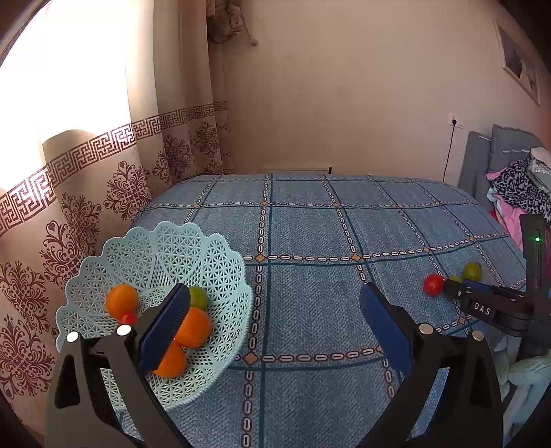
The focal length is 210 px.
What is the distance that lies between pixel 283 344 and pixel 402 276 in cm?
17.5

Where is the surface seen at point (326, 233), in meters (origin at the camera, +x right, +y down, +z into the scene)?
(0.079, 0.010, 0.309)

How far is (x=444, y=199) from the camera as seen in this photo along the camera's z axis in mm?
380

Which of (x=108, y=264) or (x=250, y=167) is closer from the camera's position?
(x=108, y=264)

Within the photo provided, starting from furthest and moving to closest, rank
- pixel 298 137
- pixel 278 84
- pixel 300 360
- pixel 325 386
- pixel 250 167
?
pixel 250 167, pixel 298 137, pixel 278 84, pixel 300 360, pixel 325 386

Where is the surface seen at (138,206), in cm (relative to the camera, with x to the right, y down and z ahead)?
(-29.2, -4.4, 39.5)

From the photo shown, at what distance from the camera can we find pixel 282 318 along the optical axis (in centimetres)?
20.0

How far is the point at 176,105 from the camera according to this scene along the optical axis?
0.516 metres

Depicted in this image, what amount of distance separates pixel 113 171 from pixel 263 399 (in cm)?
44.6

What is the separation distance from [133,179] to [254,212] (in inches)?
10.66

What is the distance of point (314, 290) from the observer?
22.9 centimetres

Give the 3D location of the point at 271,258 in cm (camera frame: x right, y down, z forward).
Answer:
(-0.2, 4.0, 26.7)

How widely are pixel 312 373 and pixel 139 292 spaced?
0.715 ft

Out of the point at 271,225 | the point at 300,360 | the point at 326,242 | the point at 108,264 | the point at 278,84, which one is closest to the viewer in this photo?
the point at 300,360

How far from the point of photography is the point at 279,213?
13.68 inches

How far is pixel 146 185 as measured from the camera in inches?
16.17

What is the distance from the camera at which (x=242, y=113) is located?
1.055 metres

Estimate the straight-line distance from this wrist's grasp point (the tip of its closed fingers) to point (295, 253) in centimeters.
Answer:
14.8

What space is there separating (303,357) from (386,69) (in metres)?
1.380

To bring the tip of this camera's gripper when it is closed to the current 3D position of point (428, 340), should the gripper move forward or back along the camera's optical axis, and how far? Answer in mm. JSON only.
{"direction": "back", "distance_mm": 76}

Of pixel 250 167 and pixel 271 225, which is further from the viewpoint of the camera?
pixel 250 167

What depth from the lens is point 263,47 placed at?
82.8cm

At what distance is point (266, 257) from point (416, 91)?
4.545 feet

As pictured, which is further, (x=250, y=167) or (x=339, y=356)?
(x=250, y=167)

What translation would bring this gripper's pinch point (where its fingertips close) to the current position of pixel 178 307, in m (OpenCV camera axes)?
(-0.047, 0.005, -0.038)

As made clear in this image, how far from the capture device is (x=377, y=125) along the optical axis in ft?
3.443

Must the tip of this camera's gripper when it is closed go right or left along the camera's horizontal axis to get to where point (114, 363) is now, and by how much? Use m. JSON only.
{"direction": "left", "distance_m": 0.052}
